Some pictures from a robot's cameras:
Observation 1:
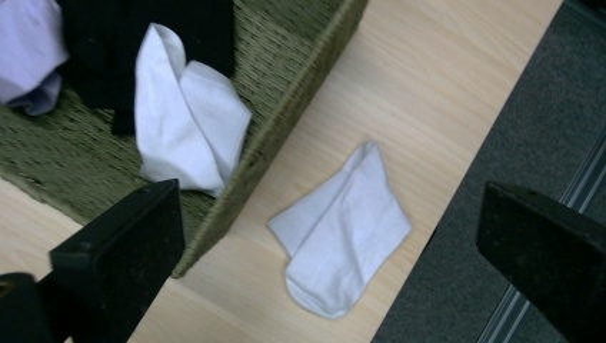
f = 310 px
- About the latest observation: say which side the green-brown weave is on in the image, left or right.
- left
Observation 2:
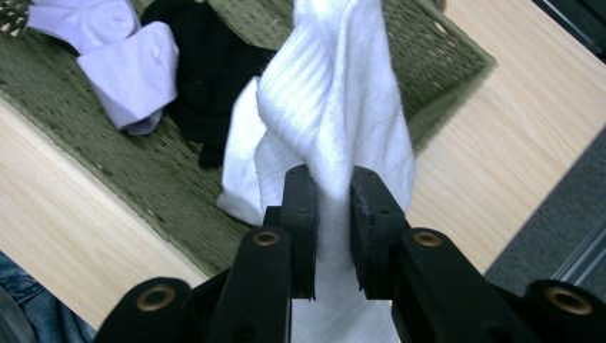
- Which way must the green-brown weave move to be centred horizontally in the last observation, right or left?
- right
